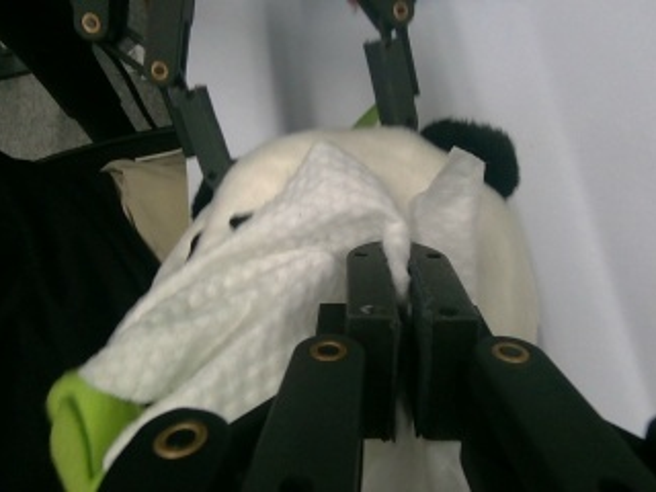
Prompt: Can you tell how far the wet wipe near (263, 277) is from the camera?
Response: I'd estimate 9.9 cm.

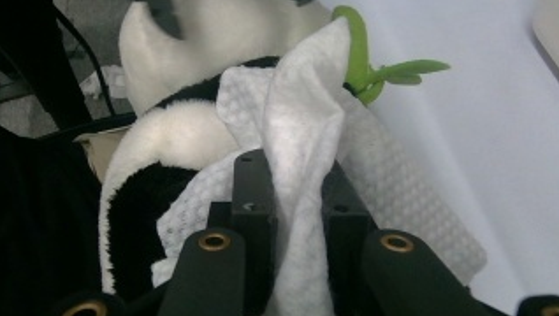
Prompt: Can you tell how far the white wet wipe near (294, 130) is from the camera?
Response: I'd estimate 9.4 cm.

